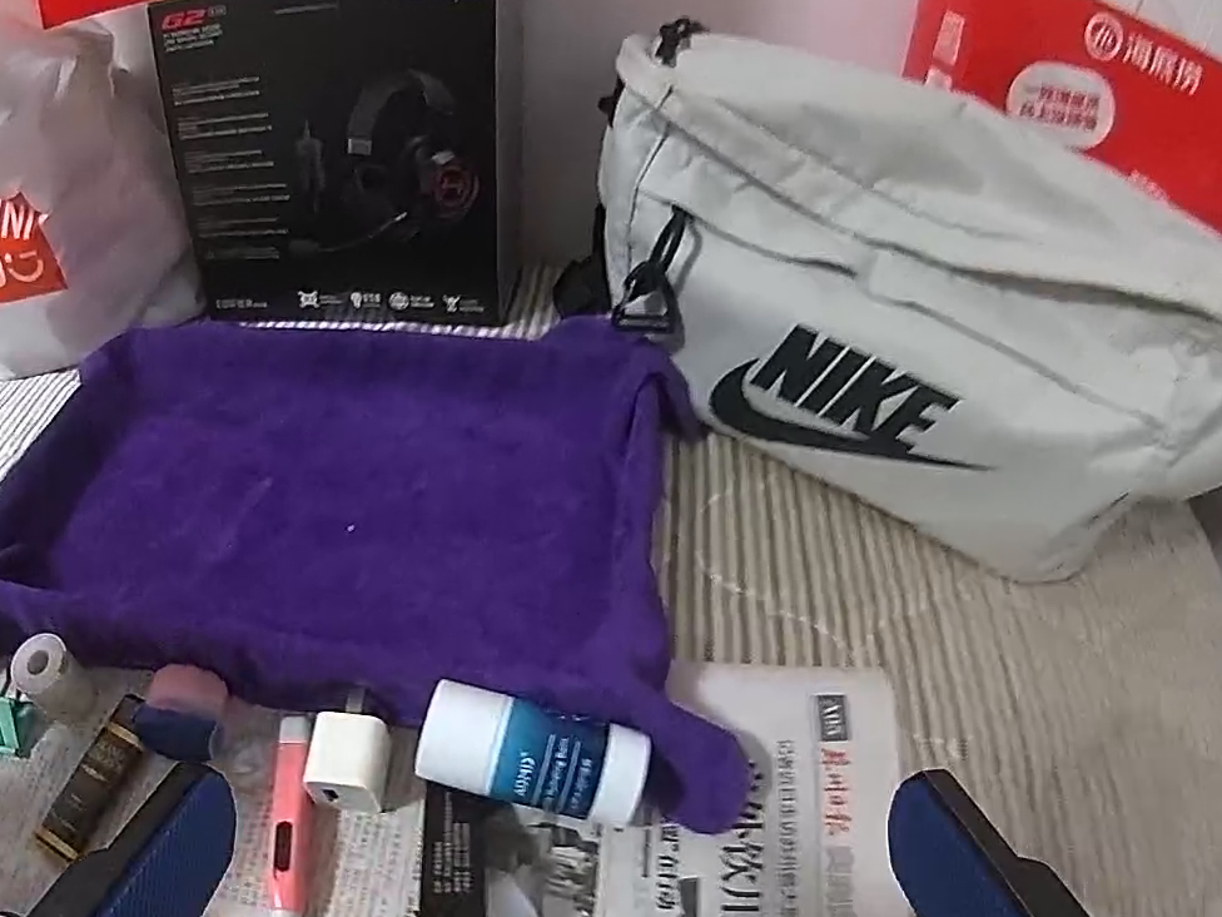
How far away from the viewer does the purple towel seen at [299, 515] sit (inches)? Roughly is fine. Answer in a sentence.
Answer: From the viewpoint of this photo, the purple towel seen at [299, 515] is 14 in away.
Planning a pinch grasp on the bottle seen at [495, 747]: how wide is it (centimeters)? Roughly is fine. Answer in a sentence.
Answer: Side to side, the width of the bottle seen at [495, 747] is about 3 cm.
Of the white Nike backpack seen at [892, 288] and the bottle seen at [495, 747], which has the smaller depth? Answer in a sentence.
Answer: Between the white Nike backpack seen at [892, 288] and the bottle seen at [495, 747], the one closer to the camera is the bottle.
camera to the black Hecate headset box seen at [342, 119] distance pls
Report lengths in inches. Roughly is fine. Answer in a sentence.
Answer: The depth of the black Hecate headset box seen at [342, 119] is 15 in.
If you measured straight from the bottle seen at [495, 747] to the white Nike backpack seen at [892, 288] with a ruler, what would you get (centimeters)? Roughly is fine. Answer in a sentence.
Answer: The bottle seen at [495, 747] and the white Nike backpack seen at [892, 288] are 25 cm apart.
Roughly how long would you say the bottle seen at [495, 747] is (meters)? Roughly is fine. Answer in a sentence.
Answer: The longest side of the bottle seen at [495, 747] is approximately 0.07 m.
